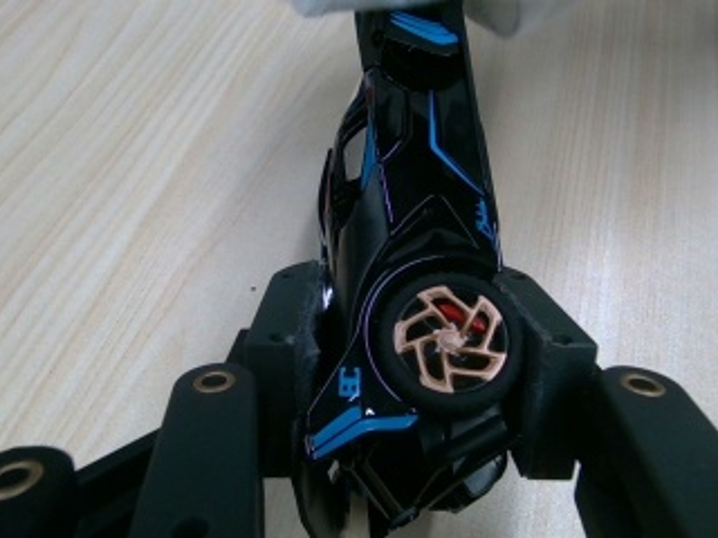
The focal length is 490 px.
Q: Which of the two, the black toy car at pixel (x=407, y=236) or the spot at pixel (x=122, y=137), is further from the camera?
A: the spot at pixel (x=122, y=137)
Q: Check whether the distance from the camera to the spot at pixel (x=205, y=81) exceeds 37 centimetres.
A: nope
Q: please estimate depth for the spot at pixel (x=615, y=68)
A: approximately 19.3 centimetres
Q: Who is nearer to the camera, the spot at pixel (x=588, y=418) or the spot at pixel (x=528, y=270)?
A: the spot at pixel (x=588, y=418)
Q: Please determine how far apart the black toy car at pixel (x=407, y=236) and the spot at pixel (x=615, y=68) are.
A: approximately 16.1 centimetres
Q: Farther one, the spot at pixel (x=135, y=77) or the spot at pixel (x=391, y=57)?
A: the spot at pixel (x=135, y=77)
Q: Measure the spot at pixel (x=391, y=57) to the spot at pixel (x=122, y=137), straight line.
A: approximately 13.0 centimetres
